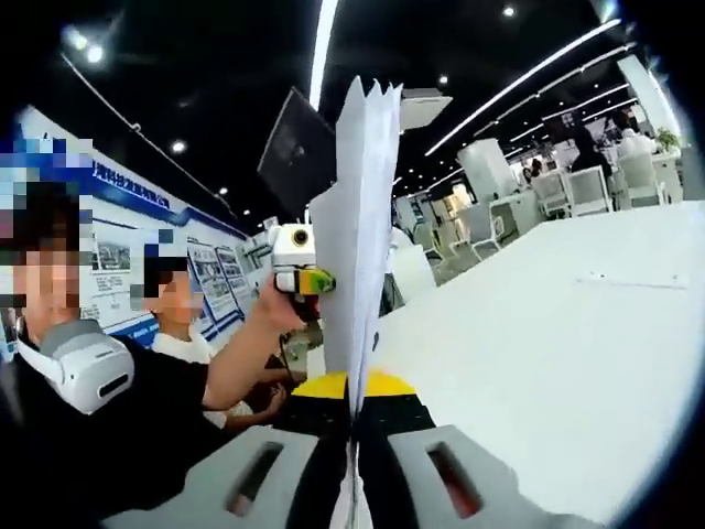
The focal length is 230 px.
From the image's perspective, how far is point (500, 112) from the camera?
12.106 ft

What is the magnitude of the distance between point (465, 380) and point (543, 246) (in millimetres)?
614

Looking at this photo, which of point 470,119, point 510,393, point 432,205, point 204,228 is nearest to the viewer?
point 510,393

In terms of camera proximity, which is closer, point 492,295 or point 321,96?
point 492,295

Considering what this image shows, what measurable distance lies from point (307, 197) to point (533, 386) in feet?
3.242

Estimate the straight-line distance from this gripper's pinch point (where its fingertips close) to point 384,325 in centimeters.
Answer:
51.2

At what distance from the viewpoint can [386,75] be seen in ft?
7.171

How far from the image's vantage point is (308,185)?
35.77 inches

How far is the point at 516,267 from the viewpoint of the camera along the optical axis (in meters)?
0.563

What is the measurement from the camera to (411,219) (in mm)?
4960

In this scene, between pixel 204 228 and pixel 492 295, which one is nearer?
pixel 492 295

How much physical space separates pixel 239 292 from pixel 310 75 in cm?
338.0

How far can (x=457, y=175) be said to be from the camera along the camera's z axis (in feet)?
15.973

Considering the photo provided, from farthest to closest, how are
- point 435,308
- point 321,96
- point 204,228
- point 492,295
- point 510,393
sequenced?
point 204,228, point 321,96, point 435,308, point 492,295, point 510,393

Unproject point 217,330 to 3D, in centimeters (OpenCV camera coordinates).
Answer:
(-155.6, 71.8, 227.5)

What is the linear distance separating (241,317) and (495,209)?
174.60 inches

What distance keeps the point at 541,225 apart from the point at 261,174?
1434 mm

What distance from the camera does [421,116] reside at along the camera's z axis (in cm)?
289.6

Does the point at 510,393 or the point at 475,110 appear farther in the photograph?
the point at 475,110

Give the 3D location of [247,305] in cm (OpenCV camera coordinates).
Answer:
(-182.8, 66.2, 368.9)

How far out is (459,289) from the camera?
63.1 centimetres

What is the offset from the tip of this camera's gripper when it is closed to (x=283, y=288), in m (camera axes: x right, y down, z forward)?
(-0.098, -0.030, 0.153)

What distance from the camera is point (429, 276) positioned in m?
2.119

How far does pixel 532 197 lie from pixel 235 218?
19.954 feet

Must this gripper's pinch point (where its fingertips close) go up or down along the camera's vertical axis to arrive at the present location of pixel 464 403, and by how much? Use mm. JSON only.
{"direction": "down", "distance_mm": 117}

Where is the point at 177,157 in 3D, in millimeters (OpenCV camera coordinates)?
(-2180, -1378, 2027)

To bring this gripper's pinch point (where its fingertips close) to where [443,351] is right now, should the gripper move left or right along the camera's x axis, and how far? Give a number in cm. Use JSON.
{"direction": "right", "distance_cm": 15.2}
